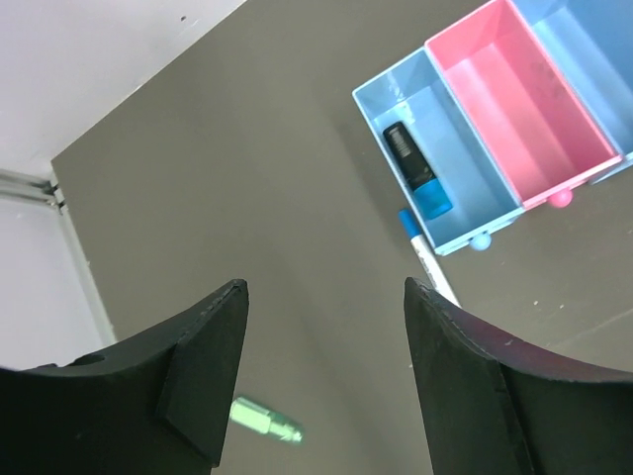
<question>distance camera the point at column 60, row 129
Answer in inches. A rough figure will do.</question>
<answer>approx. 21 inches</answer>
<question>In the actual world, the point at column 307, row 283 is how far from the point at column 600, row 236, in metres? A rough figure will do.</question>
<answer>approx. 0.28 metres</answer>
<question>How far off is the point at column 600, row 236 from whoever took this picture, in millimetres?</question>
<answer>approx. 344 millimetres</answer>
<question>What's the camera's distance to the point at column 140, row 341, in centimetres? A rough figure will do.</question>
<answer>approx. 9 centimetres</answer>
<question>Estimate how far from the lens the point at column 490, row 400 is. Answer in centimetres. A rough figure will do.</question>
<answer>approx. 7 centimetres</answer>
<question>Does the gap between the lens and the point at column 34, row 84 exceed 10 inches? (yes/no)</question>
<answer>yes</answer>
